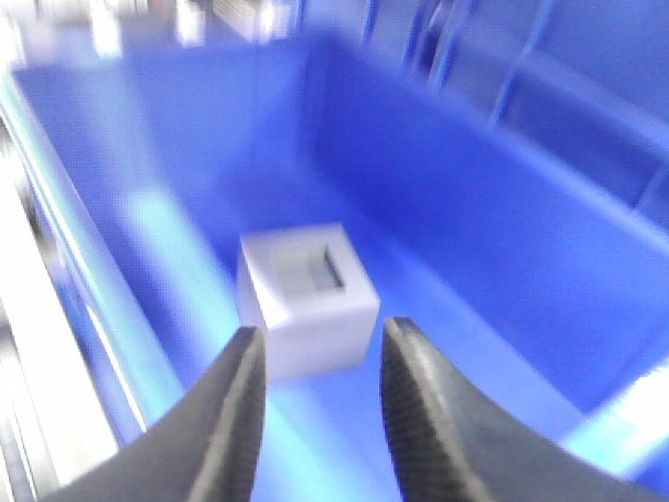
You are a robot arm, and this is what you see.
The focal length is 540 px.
In this image, point (185, 259) is behind point (643, 354) by roughly 194 mm.
The distance from the camera to the blue bin at (508, 247) is 442 mm.
From the lens, point (187, 103) is about 513 mm away.
Of the pair point (129, 255) and point (239, 385), the one farther out is point (129, 255).
Behind point (587, 313), at a greater camera distance, sits point (224, 94), by 128 mm.
A straight line from point (224, 94) to the blue bin at (508, 247) would be 305 mm long.
As the crow flies, point (185, 259) to point (239, 385) is 502 mm.
